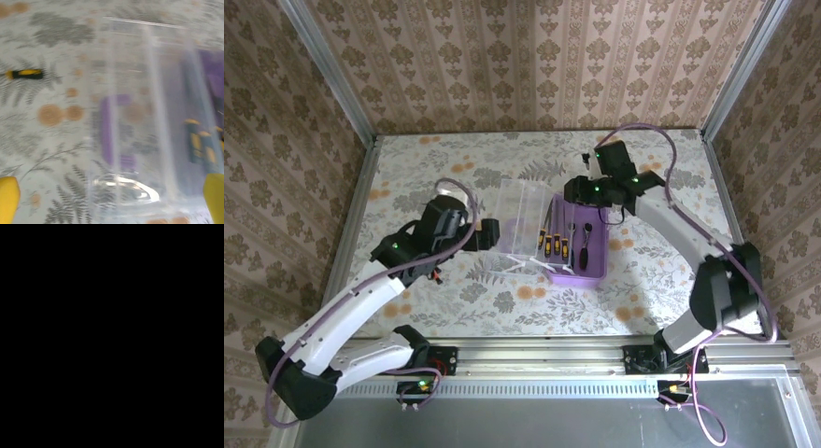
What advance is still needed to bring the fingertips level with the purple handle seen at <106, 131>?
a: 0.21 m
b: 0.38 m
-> a
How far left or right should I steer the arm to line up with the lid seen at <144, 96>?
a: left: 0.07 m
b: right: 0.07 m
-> b
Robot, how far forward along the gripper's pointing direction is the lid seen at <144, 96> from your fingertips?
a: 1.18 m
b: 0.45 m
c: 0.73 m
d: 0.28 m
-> d
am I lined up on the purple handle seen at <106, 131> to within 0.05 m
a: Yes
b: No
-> b
